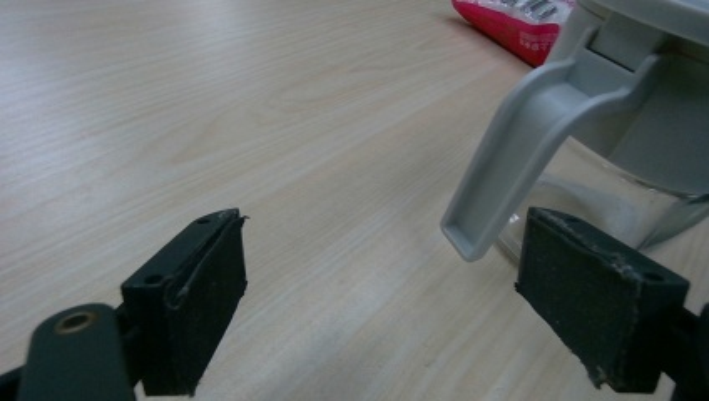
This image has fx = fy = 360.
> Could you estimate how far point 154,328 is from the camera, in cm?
Roughly 6.2 cm
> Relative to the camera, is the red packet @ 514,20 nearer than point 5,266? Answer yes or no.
No
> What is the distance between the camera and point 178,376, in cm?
Roughly 6.5 cm
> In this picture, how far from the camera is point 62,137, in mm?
Roughly 202 mm
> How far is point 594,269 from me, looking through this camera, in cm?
Roughly 7.1 cm
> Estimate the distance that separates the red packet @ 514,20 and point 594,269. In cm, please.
Roughly 32.8 cm
